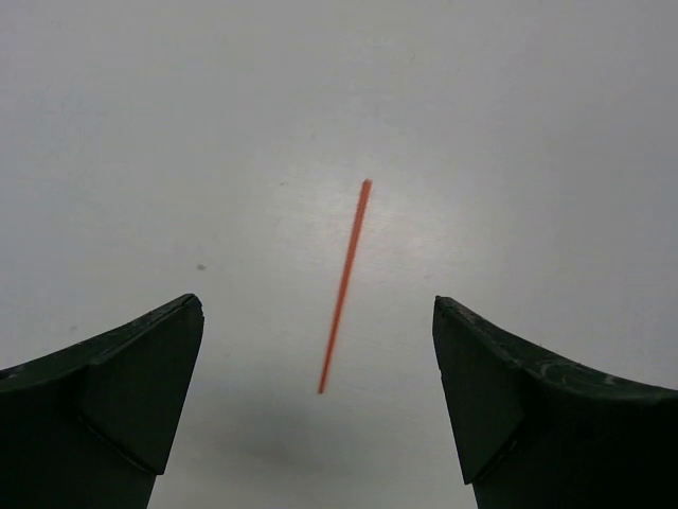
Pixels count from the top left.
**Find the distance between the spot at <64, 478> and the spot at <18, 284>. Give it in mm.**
roughly 363 mm

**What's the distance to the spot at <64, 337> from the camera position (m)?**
roughly 0.355 m

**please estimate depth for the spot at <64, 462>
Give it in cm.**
roughly 7.4 cm

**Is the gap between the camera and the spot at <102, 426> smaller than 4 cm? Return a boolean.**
false

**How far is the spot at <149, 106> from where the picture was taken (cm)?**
roughly 37.8 cm

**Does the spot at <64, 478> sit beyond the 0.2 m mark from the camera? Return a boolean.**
false

